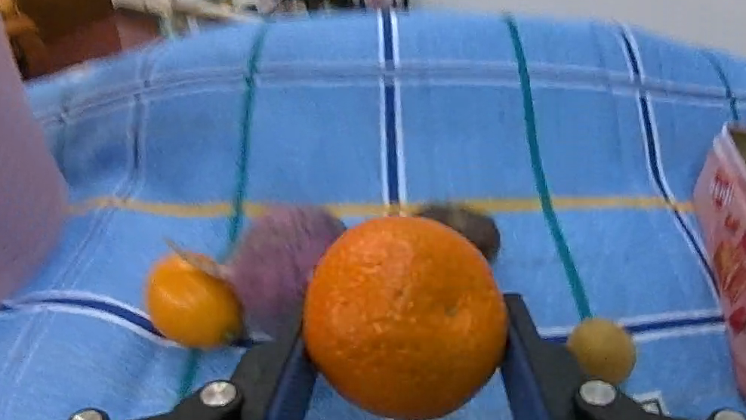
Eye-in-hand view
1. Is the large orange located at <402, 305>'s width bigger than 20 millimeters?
yes
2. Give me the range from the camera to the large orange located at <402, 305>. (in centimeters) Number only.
8.7
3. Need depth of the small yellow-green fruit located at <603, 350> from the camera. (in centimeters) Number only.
14.4
